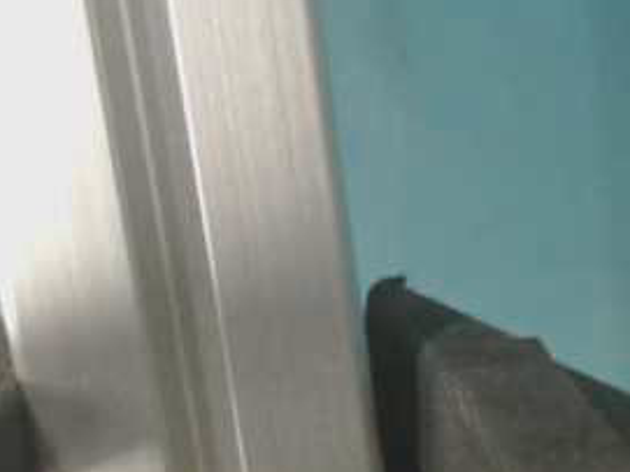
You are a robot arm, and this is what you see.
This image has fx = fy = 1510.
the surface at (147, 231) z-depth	0.119 meters
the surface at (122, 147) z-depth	0.116 meters
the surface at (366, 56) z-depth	0.476 meters
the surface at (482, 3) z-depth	0.473 meters
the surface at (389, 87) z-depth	0.479 meters
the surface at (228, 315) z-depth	0.121 meters
